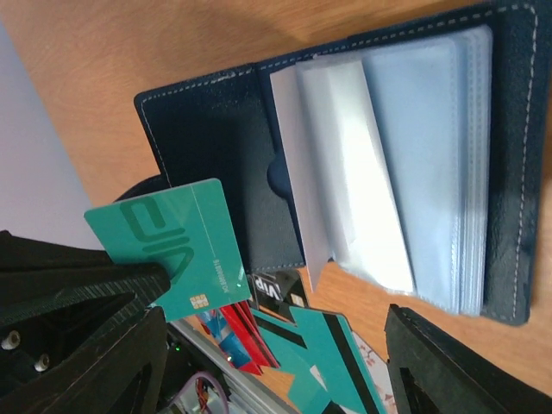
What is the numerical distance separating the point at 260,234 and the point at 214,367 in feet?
1.250

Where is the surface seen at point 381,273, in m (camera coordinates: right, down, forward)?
(0.045, 0.029, 0.140)

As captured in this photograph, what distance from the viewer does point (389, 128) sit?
112 millimetres

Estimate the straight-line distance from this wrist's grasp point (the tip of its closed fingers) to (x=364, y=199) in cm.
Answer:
6.0

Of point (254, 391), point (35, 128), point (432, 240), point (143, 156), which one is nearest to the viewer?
point (432, 240)

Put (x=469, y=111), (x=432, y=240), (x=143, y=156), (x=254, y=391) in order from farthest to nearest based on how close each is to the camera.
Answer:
1. (x=254, y=391)
2. (x=143, y=156)
3. (x=432, y=240)
4. (x=469, y=111)

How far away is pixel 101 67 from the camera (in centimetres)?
30.7

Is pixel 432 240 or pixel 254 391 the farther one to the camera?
pixel 254 391

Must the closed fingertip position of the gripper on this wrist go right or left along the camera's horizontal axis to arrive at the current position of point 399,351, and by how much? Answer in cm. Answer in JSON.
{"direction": "right", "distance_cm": 3.2}

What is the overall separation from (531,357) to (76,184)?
0.737 metres

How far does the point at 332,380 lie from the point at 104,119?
1.104 feet

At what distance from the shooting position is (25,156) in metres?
0.609

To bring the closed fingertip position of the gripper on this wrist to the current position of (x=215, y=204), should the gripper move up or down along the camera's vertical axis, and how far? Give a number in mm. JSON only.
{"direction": "up", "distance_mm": 34}

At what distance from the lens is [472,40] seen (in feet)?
0.285

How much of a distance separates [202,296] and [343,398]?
14.5cm

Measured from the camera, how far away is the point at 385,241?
13.1cm

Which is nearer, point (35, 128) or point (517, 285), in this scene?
point (517, 285)

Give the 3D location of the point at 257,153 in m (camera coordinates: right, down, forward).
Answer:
(-0.007, -0.022, 0.147)

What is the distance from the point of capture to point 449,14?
9.4cm

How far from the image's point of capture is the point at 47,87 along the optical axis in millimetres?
494

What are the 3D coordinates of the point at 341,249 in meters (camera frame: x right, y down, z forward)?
(0.031, 0.020, 0.153)

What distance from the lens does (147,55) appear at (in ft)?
0.768

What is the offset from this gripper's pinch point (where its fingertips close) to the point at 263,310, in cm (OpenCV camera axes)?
(-0.9, 5.3, 18.5)

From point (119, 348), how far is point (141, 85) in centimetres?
24.0

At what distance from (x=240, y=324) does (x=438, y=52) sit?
0.290 metres

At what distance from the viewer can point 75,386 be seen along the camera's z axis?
5.6cm

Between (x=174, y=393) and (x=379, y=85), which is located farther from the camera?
(x=174, y=393)
